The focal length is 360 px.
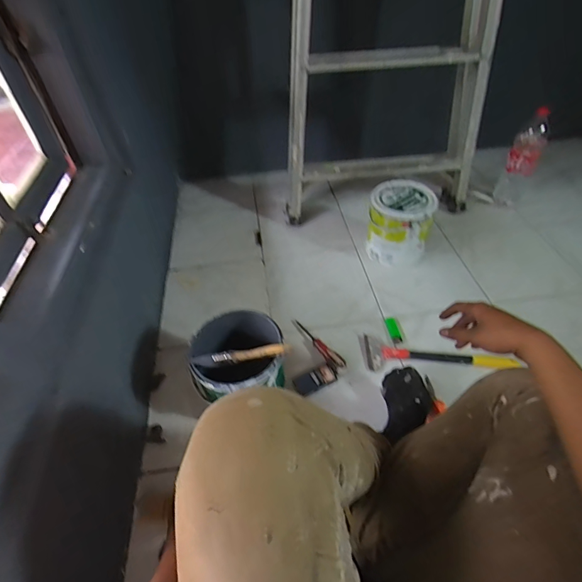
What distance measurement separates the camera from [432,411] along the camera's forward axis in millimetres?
783

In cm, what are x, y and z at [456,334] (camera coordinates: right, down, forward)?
(26.9, 7.1, 58.8)

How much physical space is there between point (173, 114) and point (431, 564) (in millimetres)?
1636

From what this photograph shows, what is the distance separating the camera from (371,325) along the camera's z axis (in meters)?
0.98

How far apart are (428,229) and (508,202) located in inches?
22.62

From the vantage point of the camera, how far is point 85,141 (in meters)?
0.91

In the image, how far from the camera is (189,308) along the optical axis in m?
1.05

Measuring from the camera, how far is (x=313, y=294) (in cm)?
102.7

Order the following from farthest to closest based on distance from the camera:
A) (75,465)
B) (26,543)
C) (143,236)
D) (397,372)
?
1. (143,236)
2. (397,372)
3. (75,465)
4. (26,543)

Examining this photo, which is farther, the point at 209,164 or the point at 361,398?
the point at 209,164

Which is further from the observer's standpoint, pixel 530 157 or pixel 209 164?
pixel 209 164

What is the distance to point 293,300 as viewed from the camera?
3.384ft

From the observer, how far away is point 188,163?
159.2 centimetres

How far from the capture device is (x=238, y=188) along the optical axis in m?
1.56

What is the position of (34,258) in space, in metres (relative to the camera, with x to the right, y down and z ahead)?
(-0.496, -0.064, 0.701)

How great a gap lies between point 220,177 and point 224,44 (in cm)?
48.6

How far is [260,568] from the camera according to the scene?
10.86 inches

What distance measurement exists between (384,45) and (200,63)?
26.42 inches

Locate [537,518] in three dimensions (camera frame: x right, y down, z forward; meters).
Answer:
(0.294, 0.271, 0.433)

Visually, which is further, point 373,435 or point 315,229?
point 315,229

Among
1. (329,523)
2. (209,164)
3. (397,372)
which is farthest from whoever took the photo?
(209,164)

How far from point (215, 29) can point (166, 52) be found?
219 millimetres

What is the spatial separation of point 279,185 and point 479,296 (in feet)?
2.69
